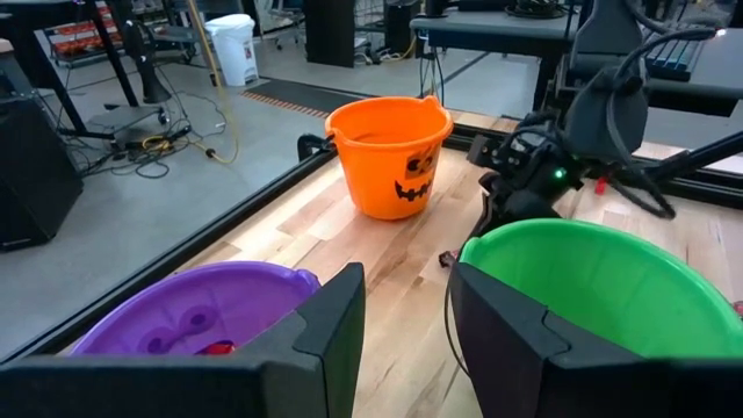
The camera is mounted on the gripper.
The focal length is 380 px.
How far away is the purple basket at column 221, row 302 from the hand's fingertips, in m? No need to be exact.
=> 0.23
